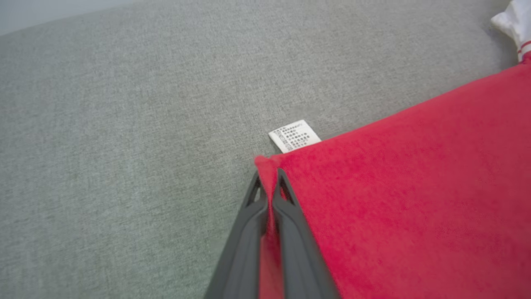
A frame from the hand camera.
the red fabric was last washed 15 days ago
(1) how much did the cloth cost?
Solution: can't tell from the photo
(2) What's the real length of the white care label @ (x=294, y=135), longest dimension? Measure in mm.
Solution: 27 mm
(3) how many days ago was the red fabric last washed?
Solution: 15 days ago
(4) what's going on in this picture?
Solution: a dark two-fingered gripper is pinching the corner of a red cloth with a small white tag, over a plain grey surface.
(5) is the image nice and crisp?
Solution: not really, it looks a bit soft and hazy.
